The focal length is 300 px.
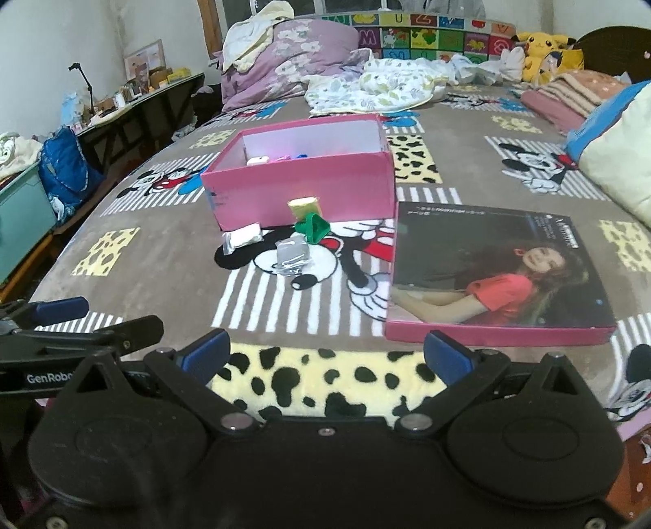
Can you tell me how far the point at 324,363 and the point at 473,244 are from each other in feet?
0.74

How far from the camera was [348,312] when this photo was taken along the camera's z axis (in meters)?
0.34

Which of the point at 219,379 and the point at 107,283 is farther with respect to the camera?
the point at 107,283

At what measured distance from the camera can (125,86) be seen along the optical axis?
1533 millimetres

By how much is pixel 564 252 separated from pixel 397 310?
25.1 centimetres

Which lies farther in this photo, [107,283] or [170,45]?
[170,45]

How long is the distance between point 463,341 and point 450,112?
2.788 feet

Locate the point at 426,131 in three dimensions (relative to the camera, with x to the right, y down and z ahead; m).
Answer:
(0.262, -0.347, 0.718)

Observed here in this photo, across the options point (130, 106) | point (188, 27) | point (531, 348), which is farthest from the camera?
point (188, 27)

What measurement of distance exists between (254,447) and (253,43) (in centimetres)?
157.4

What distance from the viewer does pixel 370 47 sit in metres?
1.49

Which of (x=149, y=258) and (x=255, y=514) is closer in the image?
(x=255, y=514)

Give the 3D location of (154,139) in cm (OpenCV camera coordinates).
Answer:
(-136.3, -97.2, 196.2)

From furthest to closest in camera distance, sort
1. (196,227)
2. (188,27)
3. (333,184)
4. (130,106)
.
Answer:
(188,27), (130,106), (196,227), (333,184)

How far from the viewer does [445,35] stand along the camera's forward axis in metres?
1.34

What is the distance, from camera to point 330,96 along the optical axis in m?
1.04

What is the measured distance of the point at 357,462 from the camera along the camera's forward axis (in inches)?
1.82

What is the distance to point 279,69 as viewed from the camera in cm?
118.9

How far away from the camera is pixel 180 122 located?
1912 mm

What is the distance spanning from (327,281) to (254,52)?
1339mm

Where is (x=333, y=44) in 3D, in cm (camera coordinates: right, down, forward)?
(3.2, -108.5, 122.6)

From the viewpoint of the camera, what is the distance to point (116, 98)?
1122 millimetres

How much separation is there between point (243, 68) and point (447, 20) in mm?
1227
